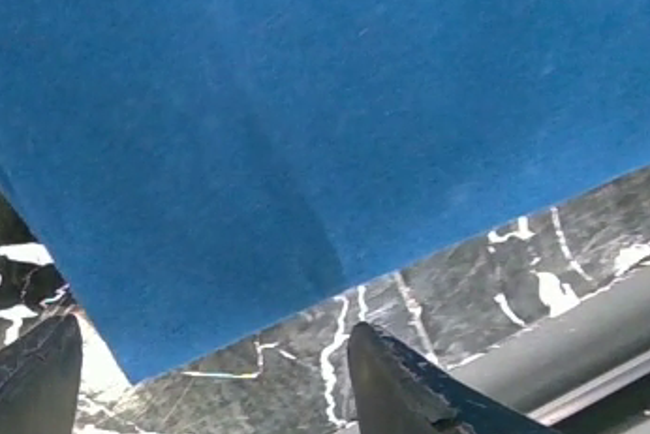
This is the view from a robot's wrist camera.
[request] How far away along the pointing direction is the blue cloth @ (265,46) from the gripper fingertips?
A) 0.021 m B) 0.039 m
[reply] B
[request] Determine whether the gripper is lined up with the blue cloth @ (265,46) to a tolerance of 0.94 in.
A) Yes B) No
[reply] B
